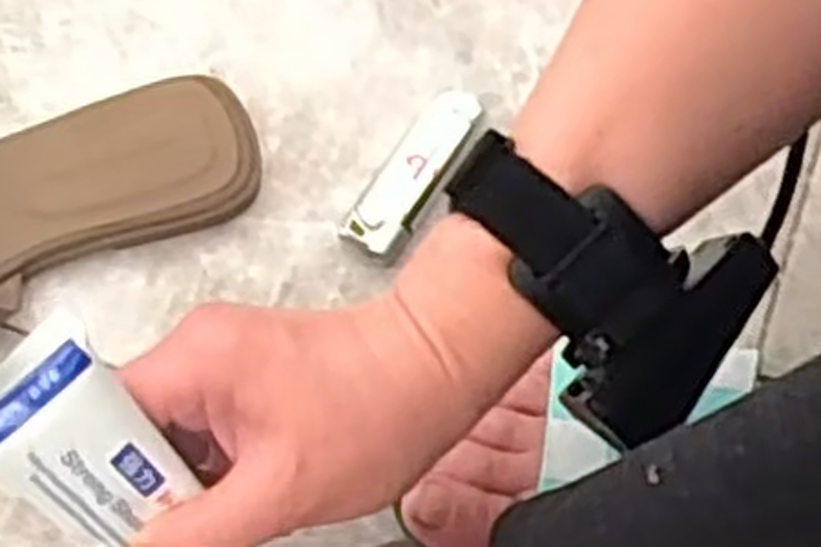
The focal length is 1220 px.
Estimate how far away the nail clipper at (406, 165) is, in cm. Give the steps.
Opposite edges: (470, 93), (360, 250)
True span ~ 7.7 cm
Span in pixels = sqrt((470 - 360)**2 + (250 - 93)**2) = 192 px
Depth = focal length * true span / span in pixels = 1220 * 7.7 / 192 = 48.9 cm
